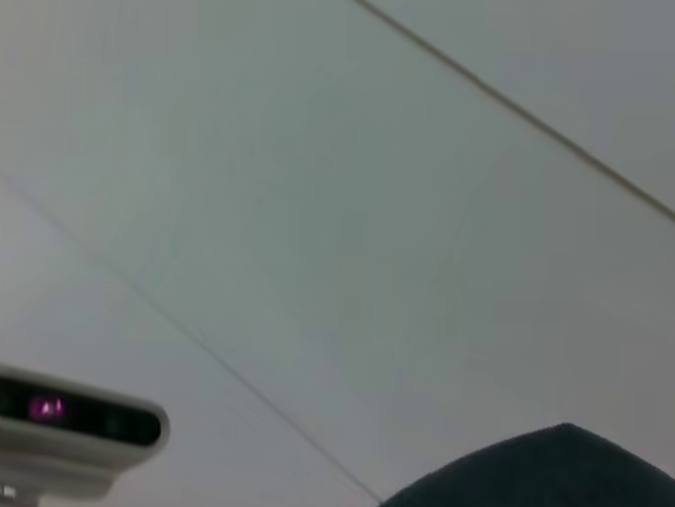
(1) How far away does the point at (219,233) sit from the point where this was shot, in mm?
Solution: I'd say 672mm.
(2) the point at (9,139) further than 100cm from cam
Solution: no
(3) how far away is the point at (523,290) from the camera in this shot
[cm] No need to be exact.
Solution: It's about 52cm away.
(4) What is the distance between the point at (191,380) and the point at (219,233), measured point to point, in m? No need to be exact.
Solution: It comes to 0.20m.
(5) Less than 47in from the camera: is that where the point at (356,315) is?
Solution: yes
